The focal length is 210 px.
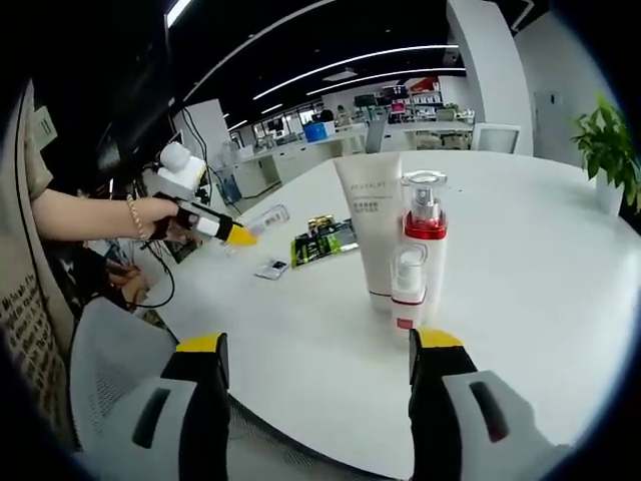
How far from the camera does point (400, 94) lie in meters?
3.60

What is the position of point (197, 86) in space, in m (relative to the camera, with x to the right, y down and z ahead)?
(-2.250, -2.869, 2.663)

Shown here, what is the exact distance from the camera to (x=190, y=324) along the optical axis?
31.2cm

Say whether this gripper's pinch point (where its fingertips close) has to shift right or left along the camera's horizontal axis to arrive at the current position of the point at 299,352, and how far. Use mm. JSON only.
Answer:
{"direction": "left", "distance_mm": 34}

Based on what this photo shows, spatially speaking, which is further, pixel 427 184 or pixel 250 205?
pixel 250 205

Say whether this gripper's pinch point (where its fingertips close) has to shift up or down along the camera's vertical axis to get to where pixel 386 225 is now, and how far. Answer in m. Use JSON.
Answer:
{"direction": "up", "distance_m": 0.069}

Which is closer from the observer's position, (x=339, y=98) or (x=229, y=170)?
(x=229, y=170)

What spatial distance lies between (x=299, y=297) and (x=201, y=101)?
203.66 inches

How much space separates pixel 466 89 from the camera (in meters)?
3.13

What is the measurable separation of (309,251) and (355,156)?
0.27 meters

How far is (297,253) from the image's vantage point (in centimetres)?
42.0

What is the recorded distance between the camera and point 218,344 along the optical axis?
89 millimetres

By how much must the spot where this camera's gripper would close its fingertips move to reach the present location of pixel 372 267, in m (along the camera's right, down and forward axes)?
(0.045, -0.027, 0.090)

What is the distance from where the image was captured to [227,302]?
1.130 ft

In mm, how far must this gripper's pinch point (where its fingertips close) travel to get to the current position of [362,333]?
123

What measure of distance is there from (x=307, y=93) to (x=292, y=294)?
5852mm

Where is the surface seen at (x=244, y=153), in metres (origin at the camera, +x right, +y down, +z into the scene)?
(-1.313, -1.546, 3.386)

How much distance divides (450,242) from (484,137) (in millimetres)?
922

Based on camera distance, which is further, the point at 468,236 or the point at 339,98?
the point at 339,98

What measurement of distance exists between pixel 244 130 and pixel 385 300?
5.90 meters

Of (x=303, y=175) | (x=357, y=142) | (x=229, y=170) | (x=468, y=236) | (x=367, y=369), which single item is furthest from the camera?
(x=229, y=170)

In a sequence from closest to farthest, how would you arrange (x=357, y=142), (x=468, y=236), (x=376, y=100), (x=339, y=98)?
(x=468, y=236) < (x=357, y=142) < (x=376, y=100) < (x=339, y=98)

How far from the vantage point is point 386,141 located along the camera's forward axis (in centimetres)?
199.2

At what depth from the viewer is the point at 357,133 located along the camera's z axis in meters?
2.44

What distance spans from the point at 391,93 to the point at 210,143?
4.04m

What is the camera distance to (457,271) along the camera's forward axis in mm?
258

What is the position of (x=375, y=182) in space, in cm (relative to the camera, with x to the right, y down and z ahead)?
(4.8, -4.9, 17.1)
